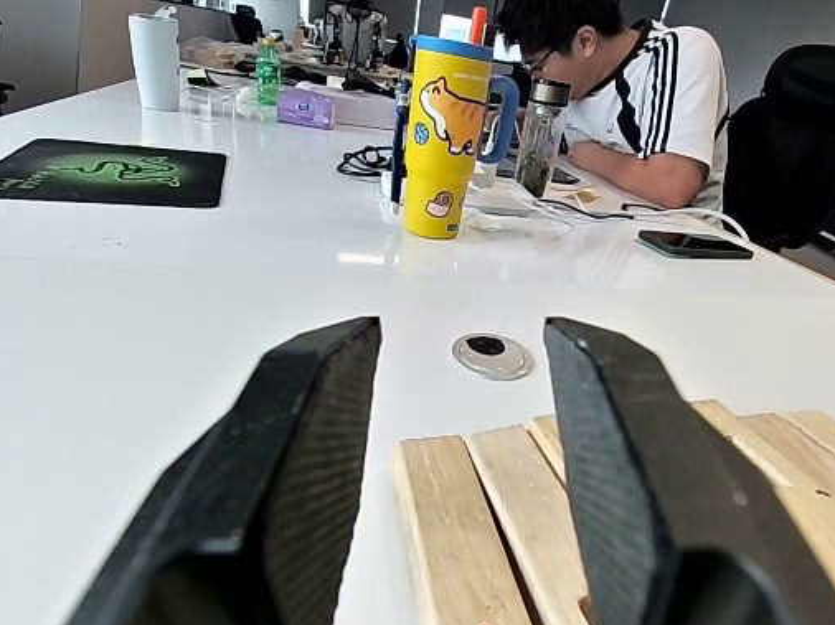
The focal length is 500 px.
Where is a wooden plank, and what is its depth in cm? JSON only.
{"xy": [469, 599], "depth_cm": 17.2}
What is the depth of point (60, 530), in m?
0.193
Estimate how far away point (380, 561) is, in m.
0.203
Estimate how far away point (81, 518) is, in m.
0.199
